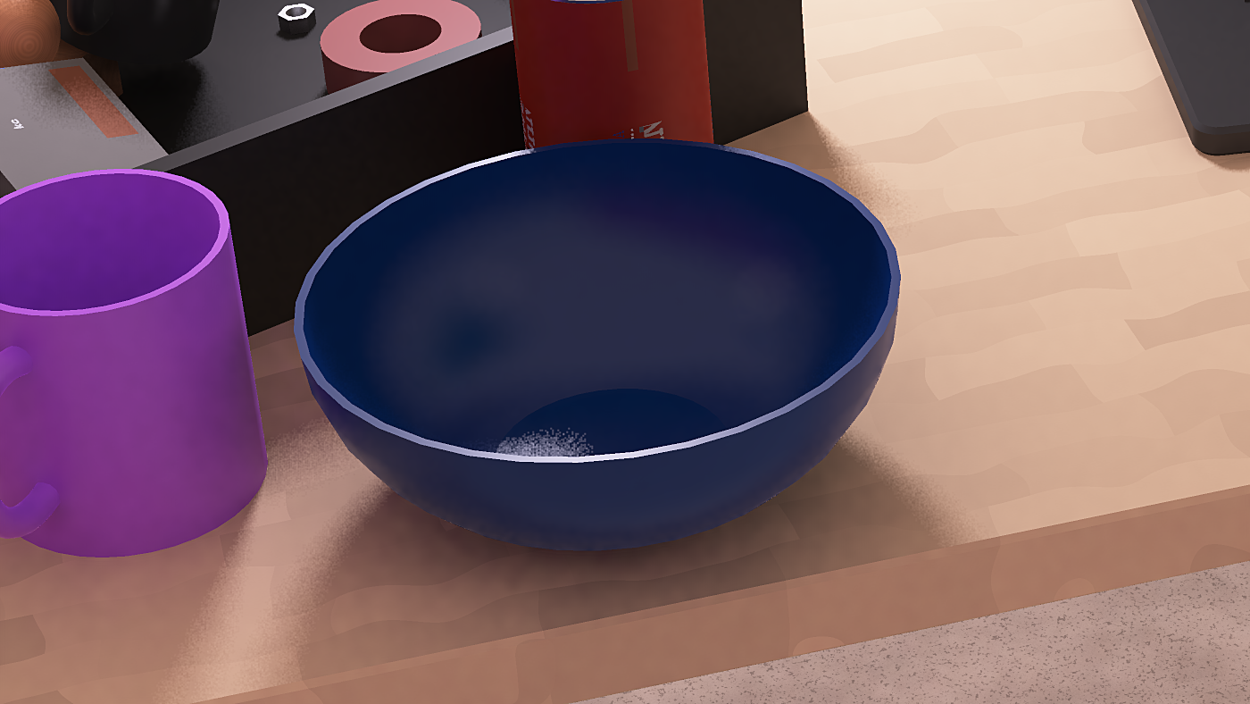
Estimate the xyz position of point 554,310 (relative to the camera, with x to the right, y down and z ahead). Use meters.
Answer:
(-0.024, -0.014, 1.263)

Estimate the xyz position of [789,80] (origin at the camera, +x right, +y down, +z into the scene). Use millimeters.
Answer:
(62, -102, 1392)

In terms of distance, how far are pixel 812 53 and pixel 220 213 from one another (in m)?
0.332

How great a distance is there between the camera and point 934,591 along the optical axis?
1.167 m

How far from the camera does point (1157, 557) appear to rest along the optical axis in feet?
3.874

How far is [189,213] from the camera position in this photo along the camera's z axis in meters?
1.214

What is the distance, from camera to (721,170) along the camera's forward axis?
1250 millimetres

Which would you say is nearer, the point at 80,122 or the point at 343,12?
the point at 80,122

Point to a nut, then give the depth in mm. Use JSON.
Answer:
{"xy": [296, 19], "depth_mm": 1480}

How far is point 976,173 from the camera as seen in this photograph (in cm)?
135.4

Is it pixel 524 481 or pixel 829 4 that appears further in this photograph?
pixel 829 4

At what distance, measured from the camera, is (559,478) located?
1103 millimetres

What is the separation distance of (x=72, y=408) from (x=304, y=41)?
0.348 m

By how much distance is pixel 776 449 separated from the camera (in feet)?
3.667

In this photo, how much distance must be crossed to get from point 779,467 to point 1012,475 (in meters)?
0.102

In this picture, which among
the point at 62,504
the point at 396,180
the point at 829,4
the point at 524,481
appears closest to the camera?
the point at 524,481

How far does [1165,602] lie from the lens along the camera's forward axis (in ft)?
7.390

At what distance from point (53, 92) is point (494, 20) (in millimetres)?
205
